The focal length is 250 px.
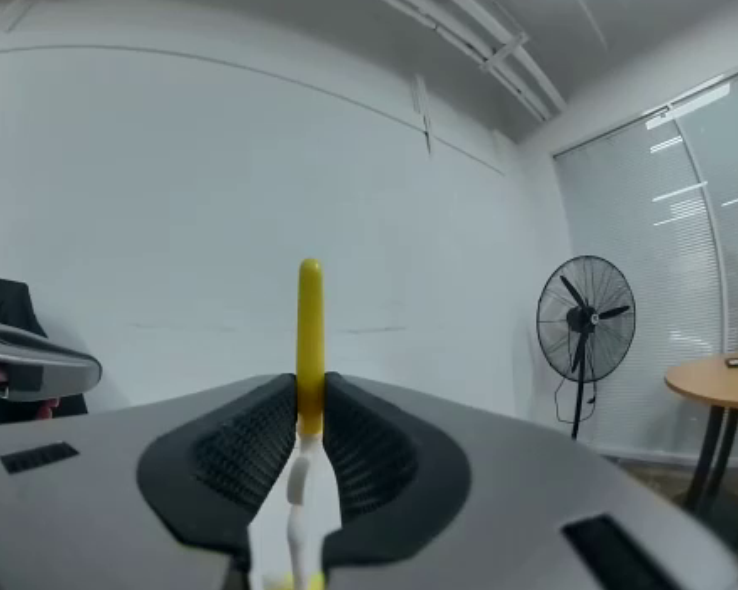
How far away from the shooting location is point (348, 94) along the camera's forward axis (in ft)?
3.530

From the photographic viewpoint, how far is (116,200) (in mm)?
512

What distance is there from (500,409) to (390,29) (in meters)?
2.903

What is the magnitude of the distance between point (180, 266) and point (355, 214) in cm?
71.3

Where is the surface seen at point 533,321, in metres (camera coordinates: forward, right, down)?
(2.017, 1.337, 0.250)

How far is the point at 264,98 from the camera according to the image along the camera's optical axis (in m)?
0.812

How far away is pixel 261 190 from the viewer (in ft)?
2.642

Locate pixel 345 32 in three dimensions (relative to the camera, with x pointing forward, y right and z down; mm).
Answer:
(1116, -50, -1655)

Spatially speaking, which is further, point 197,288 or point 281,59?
point 281,59

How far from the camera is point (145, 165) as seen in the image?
0.559 metres

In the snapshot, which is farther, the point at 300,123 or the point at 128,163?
the point at 300,123

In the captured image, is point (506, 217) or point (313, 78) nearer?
point (313, 78)

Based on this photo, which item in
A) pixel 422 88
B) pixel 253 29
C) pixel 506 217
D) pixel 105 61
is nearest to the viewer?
pixel 105 61

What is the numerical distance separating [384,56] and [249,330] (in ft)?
6.164

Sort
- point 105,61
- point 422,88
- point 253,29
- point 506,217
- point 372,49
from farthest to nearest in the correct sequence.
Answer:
point 506,217 > point 422,88 > point 372,49 > point 253,29 > point 105,61

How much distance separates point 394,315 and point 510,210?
59.12 inches

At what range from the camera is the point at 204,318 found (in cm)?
69.0

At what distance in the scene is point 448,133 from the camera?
155.3 centimetres

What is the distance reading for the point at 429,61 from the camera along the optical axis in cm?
162.5

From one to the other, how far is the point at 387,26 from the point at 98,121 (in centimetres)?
216.4

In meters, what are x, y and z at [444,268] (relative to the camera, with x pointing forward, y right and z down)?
(1.355, 0.399, -0.133)

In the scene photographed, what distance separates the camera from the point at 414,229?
1.243m

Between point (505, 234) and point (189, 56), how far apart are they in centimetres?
220.7
